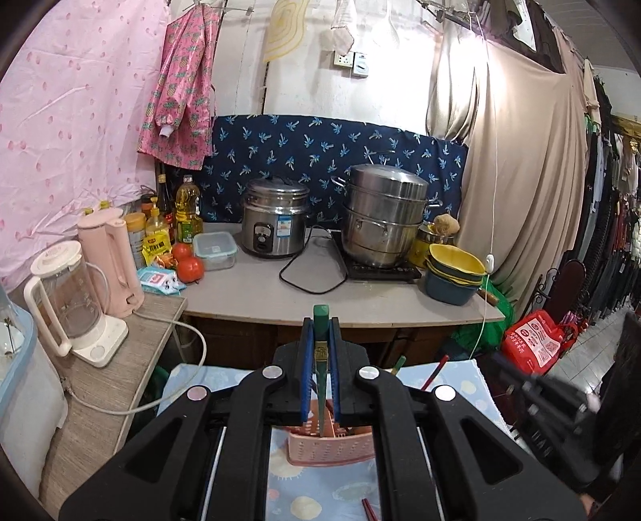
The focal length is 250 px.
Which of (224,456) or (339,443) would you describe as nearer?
(224,456)

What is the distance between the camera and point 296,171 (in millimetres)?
1008

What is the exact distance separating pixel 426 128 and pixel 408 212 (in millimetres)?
667

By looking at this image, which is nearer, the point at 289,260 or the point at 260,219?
the point at 260,219

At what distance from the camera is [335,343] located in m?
0.097

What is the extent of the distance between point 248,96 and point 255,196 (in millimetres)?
563

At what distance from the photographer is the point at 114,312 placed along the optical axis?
0.427m

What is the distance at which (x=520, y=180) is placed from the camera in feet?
2.759

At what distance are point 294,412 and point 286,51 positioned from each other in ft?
3.319

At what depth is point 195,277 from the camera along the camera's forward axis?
67.1 cm

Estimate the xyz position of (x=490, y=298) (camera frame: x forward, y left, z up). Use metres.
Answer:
(0.777, -0.653, -0.148)

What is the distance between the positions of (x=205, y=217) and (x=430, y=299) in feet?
3.454

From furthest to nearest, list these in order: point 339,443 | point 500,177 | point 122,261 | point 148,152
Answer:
point 500,177, point 148,152, point 122,261, point 339,443

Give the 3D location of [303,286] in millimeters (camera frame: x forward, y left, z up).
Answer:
(751, 52, -81)

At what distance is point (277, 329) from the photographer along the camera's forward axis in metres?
0.751

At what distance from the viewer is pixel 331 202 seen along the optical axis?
1.117 m

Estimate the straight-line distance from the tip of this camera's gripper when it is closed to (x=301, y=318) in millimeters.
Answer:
507

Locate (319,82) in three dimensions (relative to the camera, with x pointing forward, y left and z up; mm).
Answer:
(920, 4, 813)

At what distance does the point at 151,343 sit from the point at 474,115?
144.8 cm

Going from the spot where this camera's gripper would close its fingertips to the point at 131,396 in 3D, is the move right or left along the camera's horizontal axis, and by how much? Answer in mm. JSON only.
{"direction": "left", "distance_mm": 339}

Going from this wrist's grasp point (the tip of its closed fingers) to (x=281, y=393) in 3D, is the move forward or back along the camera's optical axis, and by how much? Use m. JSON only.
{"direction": "back", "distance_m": 0.057}

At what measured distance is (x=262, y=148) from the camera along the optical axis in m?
0.945

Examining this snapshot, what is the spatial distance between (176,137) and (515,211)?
157.7 centimetres

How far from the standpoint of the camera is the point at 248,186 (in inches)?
31.58

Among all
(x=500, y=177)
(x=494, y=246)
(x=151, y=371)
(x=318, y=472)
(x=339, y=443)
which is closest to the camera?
(x=339, y=443)

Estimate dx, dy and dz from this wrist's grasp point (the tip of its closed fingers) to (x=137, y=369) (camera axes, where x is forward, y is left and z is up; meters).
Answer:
(0.217, 0.358, -0.179)

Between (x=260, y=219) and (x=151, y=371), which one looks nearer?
(x=151, y=371)
